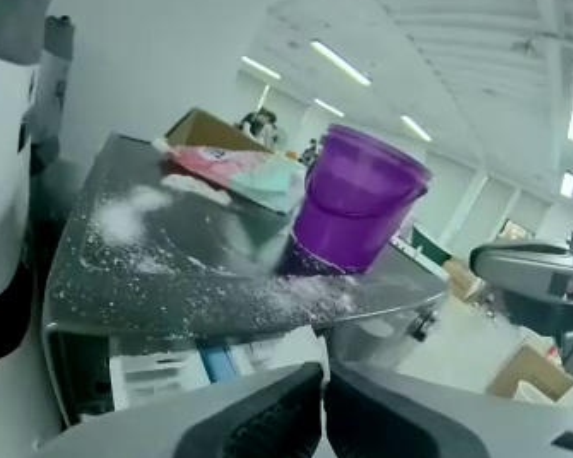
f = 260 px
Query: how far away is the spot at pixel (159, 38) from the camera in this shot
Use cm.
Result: Approximately 106.6 cm.
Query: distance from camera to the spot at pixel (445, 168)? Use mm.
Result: The camera is 5251 mm from the spot at pixel (445, 168).
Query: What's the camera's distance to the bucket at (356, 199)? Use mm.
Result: Approximately 294 mm.
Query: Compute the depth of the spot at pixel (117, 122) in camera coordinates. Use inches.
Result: That's 46.2 in.
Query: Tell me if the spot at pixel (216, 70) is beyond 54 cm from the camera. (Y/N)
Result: Y
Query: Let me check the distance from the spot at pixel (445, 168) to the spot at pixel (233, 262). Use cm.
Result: roughly 639.7 cm
